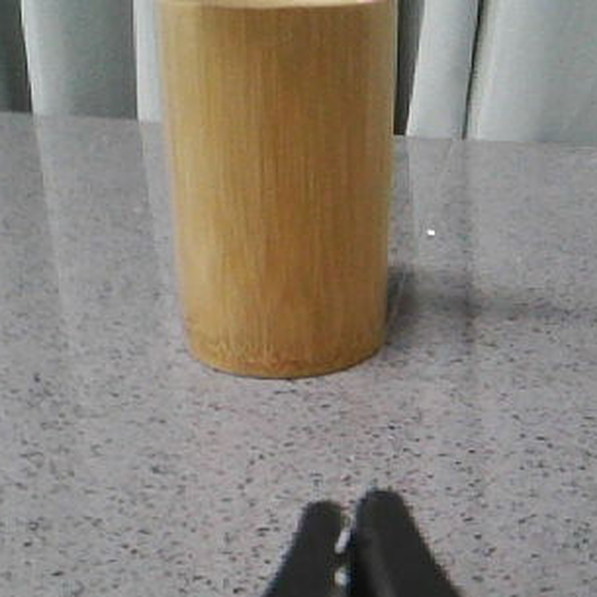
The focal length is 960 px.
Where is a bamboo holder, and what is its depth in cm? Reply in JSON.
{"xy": [275, 65], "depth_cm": 29.6}
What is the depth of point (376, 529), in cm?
10.2
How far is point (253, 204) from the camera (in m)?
0.316
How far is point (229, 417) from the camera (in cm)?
32.0
